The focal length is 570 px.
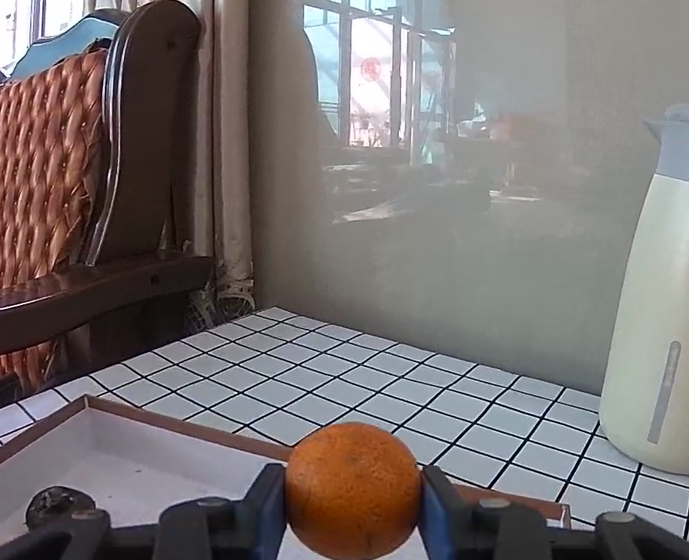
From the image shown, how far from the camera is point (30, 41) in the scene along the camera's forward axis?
1.300 meters

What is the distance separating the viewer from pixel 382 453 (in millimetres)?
128

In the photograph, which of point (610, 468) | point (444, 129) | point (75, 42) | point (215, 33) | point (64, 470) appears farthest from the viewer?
point (75, 42)

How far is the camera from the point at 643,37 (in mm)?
447

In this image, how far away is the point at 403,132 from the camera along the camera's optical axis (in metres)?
0.619

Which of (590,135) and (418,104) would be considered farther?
(418,104)

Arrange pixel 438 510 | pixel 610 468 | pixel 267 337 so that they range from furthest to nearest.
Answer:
pixel 267 337 > pixel 610 468 > pixel 438 510

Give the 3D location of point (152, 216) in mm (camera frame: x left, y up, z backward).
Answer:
(242, 83, -698)

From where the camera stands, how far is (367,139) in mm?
648

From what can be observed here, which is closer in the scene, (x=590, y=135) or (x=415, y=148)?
(x=590, y=135)

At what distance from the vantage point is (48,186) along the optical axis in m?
0.692

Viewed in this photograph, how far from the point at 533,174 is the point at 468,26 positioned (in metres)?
0.170

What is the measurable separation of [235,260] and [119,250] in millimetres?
157

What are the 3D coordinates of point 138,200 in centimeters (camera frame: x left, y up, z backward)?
(25.2, 10.1, -67.6)

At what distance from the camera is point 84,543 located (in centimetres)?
7.5

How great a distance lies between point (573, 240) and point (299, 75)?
0.384 meters

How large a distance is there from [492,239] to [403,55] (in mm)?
224

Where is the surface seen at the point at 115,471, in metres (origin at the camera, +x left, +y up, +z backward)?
(0.160, -0.129, -0.363)

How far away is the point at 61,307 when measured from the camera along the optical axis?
54.5cm

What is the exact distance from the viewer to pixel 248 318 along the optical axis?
26.98 inches

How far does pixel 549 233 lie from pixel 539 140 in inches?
3.63

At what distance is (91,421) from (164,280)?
0.303m
